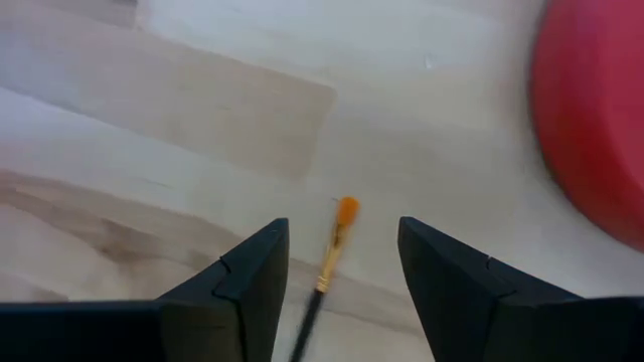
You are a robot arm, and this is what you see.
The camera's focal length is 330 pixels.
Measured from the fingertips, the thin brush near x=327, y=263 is 4 cm away.
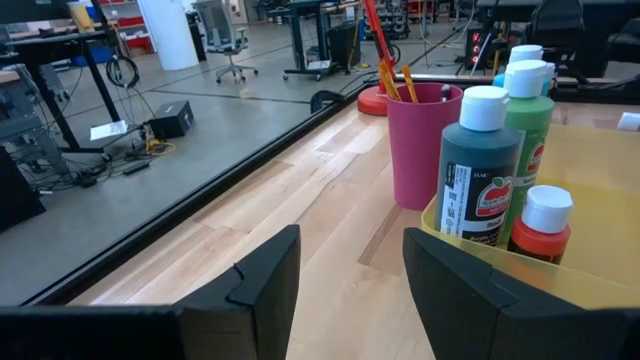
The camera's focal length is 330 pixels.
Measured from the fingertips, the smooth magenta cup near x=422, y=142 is 24 cm away.
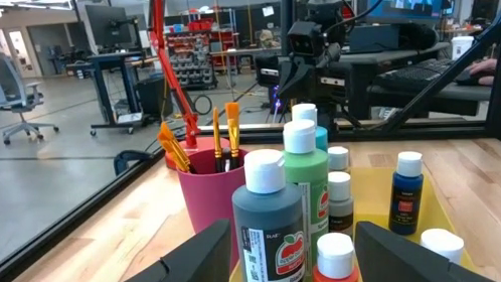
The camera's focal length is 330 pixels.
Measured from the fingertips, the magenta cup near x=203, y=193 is 23 cm away.
